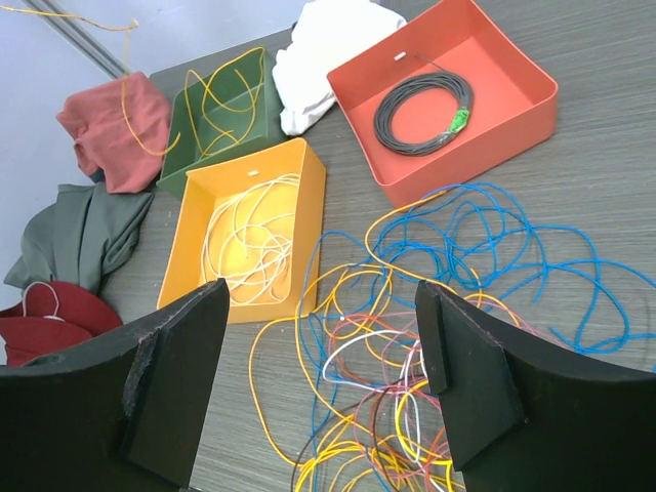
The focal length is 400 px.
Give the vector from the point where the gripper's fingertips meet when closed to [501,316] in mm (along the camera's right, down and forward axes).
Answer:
(153, 43, 198)

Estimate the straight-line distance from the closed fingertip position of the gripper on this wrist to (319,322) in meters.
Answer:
0.283

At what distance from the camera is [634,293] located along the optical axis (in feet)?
1.023

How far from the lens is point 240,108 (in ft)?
2.158

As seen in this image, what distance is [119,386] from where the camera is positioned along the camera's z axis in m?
0.075

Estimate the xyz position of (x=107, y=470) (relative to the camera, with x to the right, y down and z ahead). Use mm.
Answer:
(-42, 42, 74)

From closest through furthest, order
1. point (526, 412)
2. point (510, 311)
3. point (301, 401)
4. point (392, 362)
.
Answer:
point (526, 412), point (510, 311), point (392, 362), point (301, 401)

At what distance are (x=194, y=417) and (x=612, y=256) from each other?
35.0 cm

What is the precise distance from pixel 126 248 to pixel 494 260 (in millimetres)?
523

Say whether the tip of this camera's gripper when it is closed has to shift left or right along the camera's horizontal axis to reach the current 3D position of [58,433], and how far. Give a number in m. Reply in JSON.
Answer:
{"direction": "left", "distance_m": 0.038}

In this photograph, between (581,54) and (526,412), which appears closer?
(526,412)

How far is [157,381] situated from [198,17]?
31.27 inches

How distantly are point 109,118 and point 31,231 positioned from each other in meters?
0.217

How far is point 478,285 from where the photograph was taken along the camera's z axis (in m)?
0.368

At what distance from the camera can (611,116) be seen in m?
0.380

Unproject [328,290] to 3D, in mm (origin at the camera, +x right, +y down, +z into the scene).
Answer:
(-1, 49, 438)

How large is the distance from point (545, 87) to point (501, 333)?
0.366 m

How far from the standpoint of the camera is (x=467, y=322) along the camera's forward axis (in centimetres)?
10.3

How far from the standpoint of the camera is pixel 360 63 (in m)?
0.488

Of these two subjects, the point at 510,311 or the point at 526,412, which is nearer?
the point at 526,412

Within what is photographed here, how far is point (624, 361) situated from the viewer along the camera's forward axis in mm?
297

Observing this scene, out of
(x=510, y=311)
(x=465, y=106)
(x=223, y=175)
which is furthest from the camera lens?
(x=223, y=175)

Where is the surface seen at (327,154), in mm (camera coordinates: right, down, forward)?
(-3, -120, 526)

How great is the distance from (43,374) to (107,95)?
2.408 feet

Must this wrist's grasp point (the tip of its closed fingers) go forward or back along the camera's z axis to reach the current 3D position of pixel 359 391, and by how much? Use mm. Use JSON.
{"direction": "forward", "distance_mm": 227}

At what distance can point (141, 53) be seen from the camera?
2.712 ft

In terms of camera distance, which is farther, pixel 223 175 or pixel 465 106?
pixel 223 175
